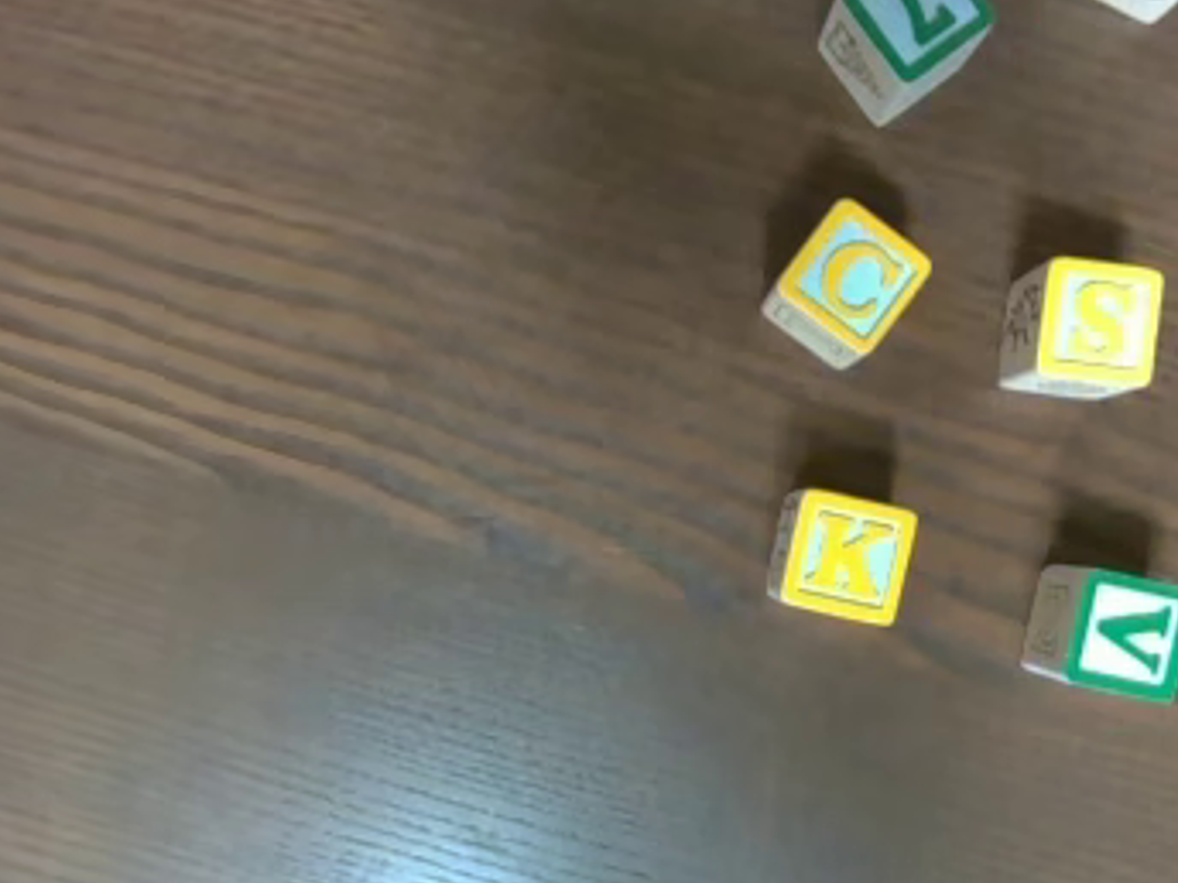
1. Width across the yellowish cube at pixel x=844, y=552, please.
roughly 3.4cm
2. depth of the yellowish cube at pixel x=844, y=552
28.6cm from the camera.
